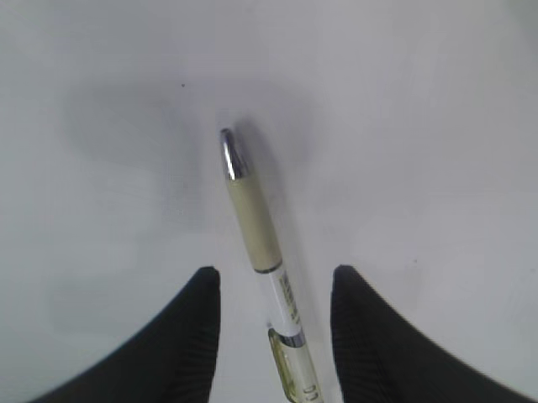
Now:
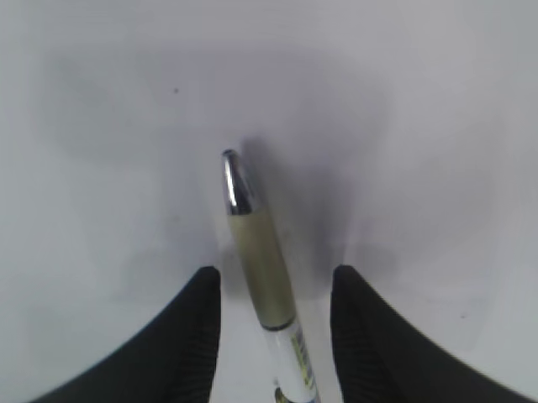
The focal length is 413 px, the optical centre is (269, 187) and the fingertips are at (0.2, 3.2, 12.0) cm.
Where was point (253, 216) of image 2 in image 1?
[245, 180]
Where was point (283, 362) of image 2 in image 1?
[273, 300]
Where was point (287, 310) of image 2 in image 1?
[275, 256]
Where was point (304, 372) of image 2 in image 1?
[291, 309]
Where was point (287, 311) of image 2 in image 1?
[275, 256]
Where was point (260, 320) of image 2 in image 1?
[252, 264]
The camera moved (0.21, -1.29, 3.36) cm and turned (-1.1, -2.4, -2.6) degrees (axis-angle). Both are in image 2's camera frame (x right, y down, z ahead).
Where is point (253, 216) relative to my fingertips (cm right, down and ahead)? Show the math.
Same point in image 1: (245, 180)
Lens distortion: small
Corrected for the turn = (245, 180) rotated by (1.1, 2.4, 2.6) degrees = (263, 171)
Parallax in y = 171 - 216 = -45 px
Pixels from centre = 171 - 187 = -16 px
Depth = (focal length * move down - pixels from centre * move ahead) / parallax = (413 * (-1.29) - (-16) * 3.36) / (-45) = (-532.77 - (-53.76)) / (-45) = -479.01 / (-45) = 10.6 cm
Right of the camera = (x - centre x) * depth / focal length = (253 - 269) * 10.6 / 413 = -0.4 cm
Down from the camera = (y - centre y) * depth / focal length = (216 - 187) * 10.6 / 413 = 0.7 cm
From the fingertips = (right, down, depth) - fingertips = (-0.4, 0.7, 10.6) - (0.2, 3.2, 12.0) = (-0.6, -2.5, -1.4) cm
Would closing now pinch that exact spot? no
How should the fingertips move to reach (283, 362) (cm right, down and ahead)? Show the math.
Same point in image 1: (273, 300)
Lens distortion: small
Corrected for the turn = (273, 300) rotated by (1.1, 2.4, 2.6) degrees = (285, 292)
Parallax in y = 292 - 362 = -70 px
Pixels from centre = 292 - 187 = 105 px
Depth = (focal length * move down - pixels from centre * move ahead) / parallax = (413 * (-1.29) - 105 * 3.36) / (-70) = (-532.77 - 352.8) / (-70) = -885.57 / (-70) = 12.7 cm
Right of the camera = (x - centre x) * depth / focal length = (283 - 269) * 12.7 / 413 = 0.4 cm
Down from the camera = (y - centre y) * depth / focal length = (362 - 187) * 12.7 / 413 = 5.4 cm
From the fingertips = (right, down, depth) - fingertips = (0.4, 5.4, 12.7) - (0.2, 3.2, 12.0) = (0.2, 2.2, 0.7) cm
Would closing now pinch that exact spot? no
